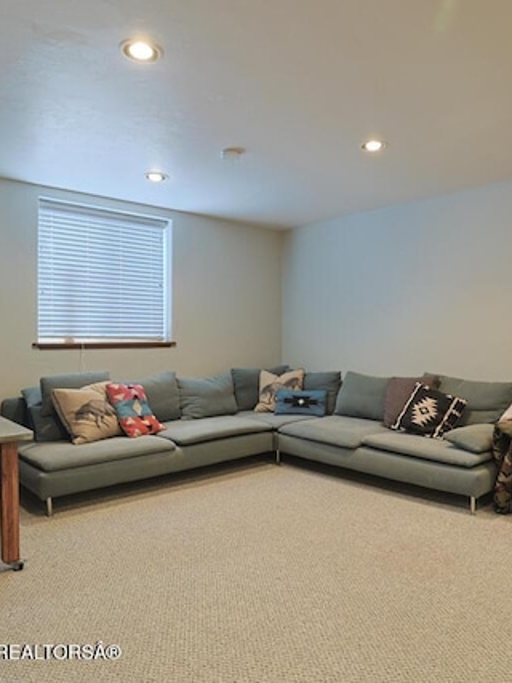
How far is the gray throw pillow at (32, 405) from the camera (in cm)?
391.2
